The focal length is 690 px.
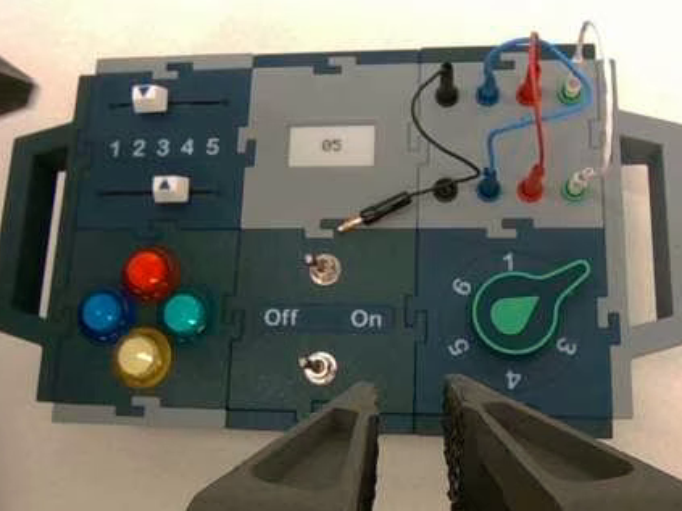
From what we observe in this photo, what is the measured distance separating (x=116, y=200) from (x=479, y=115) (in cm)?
21.5

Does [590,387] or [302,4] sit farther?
[302,4]

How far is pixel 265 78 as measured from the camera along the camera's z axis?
41.4 centimetres

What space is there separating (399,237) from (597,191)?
0.361 ft

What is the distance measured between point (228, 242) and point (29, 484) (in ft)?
0.753

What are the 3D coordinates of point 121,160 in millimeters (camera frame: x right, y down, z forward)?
(-129, -56, 414)

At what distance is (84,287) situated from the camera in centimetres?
39.9

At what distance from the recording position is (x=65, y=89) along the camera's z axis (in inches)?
21.17

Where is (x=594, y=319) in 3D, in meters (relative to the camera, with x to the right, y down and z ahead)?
(0.131, 0.034, 0.349)

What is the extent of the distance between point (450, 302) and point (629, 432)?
0.507ft

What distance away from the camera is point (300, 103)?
40.7 centimetres

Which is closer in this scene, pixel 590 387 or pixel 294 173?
pixel 590 387

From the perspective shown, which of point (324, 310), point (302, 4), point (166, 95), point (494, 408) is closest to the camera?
point (494, 408)

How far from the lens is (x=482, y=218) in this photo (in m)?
0.372

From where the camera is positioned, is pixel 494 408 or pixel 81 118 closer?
pixel 494 408

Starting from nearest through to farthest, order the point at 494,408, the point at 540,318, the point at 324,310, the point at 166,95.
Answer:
the point at 494,408
the point at 540,318
the point at 324,310
the point at 166,95

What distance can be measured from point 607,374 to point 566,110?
147mm

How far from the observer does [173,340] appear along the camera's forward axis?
0.382 metres

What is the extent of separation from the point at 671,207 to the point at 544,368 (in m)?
0.111

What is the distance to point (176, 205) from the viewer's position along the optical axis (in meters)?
0.402

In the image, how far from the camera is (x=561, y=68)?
0.386 meters

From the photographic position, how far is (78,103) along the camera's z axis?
0.429 m

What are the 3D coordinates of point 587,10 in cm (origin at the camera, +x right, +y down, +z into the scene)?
(17.7, -17.5, 48.7)
